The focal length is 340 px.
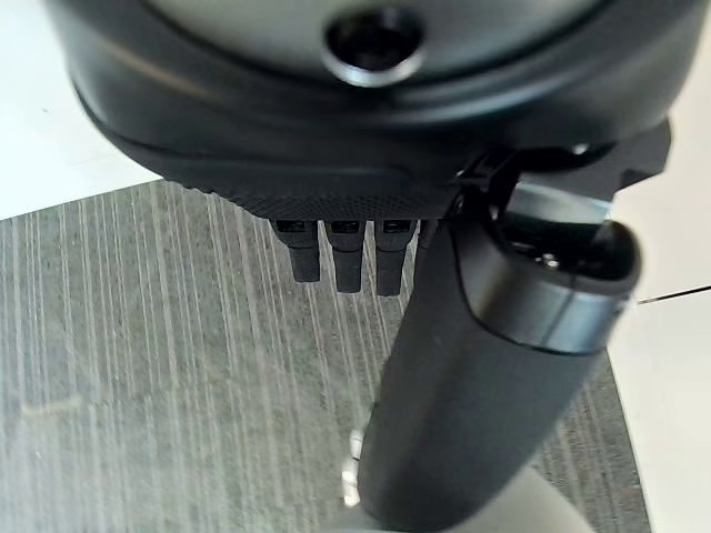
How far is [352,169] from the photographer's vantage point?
6.0 centimetres

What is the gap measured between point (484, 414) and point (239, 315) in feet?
1.867

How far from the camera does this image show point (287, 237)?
124 mm

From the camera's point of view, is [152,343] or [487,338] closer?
[487,338]

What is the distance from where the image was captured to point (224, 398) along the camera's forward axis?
1.847ft

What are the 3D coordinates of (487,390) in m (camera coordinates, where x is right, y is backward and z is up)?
(0.021, -0.062, -0.020)

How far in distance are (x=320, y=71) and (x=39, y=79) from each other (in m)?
0.539

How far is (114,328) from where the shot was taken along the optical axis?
1.964 ft

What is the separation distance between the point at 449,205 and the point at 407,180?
12 mm

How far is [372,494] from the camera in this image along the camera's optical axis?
0.094m

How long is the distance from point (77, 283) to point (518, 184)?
0.793 meters

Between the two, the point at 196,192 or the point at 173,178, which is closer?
the point at 173,178

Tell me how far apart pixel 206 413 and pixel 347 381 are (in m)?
0.245

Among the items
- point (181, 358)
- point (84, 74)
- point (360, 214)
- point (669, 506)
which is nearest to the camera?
point (84, 74)

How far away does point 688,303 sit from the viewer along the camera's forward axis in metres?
0.359

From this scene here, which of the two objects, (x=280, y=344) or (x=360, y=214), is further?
(x=280, y=344)

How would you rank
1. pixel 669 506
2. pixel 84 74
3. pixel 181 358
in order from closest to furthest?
pixel 84 74 < pixel 669 506 < pixel 181 358

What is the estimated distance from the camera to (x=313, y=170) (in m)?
0.060

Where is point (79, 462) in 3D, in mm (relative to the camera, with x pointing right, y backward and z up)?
(-503, -577, -311)

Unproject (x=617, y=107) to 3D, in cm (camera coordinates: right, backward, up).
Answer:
(3.5, -4.8, 2.5)

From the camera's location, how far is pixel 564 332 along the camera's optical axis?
55 mm

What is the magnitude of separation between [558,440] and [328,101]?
607 millimetres

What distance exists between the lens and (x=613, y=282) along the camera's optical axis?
0.055 m
